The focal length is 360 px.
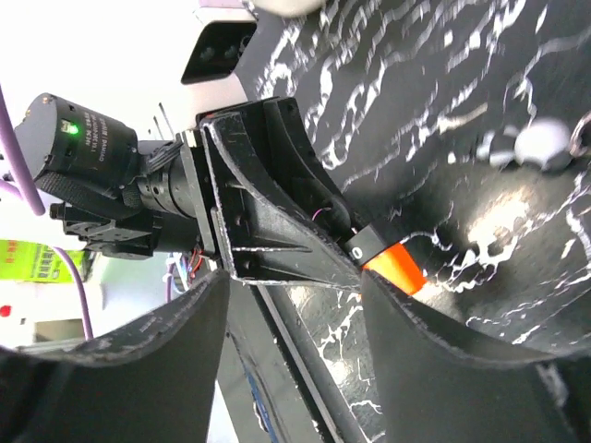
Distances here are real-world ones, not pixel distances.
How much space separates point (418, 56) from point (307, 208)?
0.508 feet

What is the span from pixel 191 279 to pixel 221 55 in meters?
0.366

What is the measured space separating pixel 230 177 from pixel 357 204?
0.449ft

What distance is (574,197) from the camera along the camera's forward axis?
19.8 cm

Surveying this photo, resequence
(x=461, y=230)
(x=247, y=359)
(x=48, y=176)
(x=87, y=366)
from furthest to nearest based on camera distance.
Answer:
(x=247, y=359) → (x=461, y=230) → (x=48, y=176) → (x=87, y=366)

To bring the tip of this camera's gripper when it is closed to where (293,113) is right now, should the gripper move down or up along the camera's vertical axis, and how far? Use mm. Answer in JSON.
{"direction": "up", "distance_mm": 91}

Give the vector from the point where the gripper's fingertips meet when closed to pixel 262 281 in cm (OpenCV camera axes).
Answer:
(-2.1, 1.5, 7.7)

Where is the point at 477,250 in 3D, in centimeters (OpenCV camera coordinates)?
(11.6, 1.6, 23.3)

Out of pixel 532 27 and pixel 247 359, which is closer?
pixel 532 27

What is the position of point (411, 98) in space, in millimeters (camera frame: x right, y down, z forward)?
(87, -99, 280)

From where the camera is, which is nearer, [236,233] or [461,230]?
[236,233]

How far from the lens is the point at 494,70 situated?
236 millimetres

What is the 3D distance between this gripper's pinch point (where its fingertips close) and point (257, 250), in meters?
0.075

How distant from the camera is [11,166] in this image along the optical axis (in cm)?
20.1

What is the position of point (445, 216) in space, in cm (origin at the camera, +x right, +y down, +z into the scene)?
(10.2, -0.6, 25.2)

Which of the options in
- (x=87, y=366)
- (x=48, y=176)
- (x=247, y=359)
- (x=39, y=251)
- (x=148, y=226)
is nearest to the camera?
(x=87, y=366)

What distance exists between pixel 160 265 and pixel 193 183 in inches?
16.70

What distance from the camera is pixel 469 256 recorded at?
237mm

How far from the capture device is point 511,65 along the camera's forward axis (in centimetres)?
22.9

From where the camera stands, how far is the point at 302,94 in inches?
14.76

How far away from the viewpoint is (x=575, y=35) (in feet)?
0.674

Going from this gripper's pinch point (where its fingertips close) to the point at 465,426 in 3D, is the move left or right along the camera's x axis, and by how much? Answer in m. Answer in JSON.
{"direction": "right", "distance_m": 0.031}

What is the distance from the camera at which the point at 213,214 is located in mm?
215

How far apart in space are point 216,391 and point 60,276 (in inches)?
27.21

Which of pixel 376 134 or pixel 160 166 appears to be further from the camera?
pixel 376 134

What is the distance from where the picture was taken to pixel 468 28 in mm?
252

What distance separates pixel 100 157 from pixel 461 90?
0.797 feet
